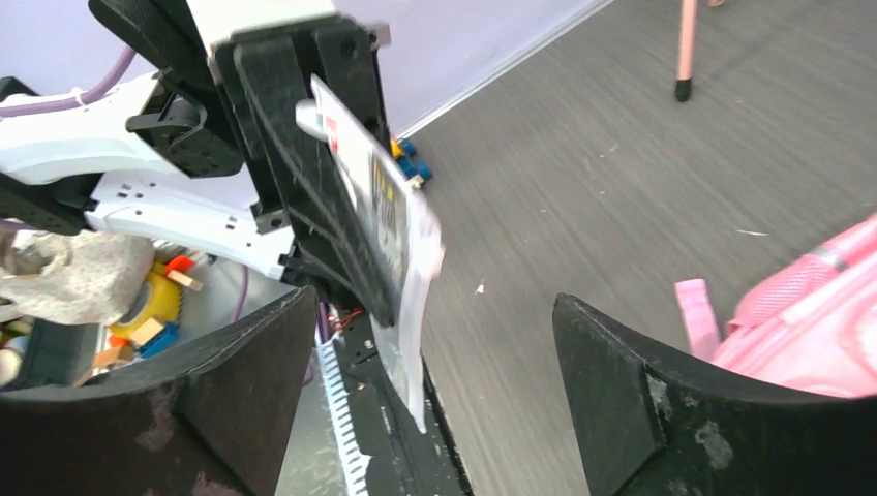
The pink webbing strap: still ahead of the fingertips after they advance 0.4 m in the direction they face? Write 1 for yes and 0 for no.
=> 0
From the wrist camera view, is the pink webbing strap on the gripper's left side? Write 1 for yes and 0 for no.
=> 0
